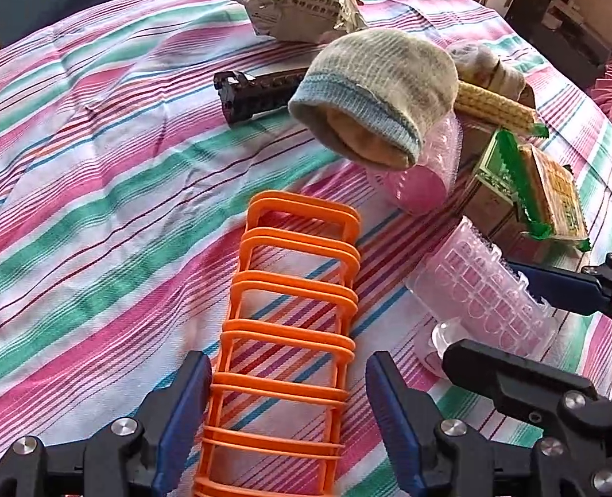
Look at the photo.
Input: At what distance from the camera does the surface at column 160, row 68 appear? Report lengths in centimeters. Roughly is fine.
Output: 21cm.
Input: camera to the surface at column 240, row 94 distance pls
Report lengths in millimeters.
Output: 174mm.
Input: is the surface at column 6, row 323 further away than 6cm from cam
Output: Yes.
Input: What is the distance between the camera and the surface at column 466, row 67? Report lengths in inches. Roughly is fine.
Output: 8in.
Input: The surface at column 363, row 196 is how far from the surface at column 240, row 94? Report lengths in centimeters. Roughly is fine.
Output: 8cm.
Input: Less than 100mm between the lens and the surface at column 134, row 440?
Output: Yes.
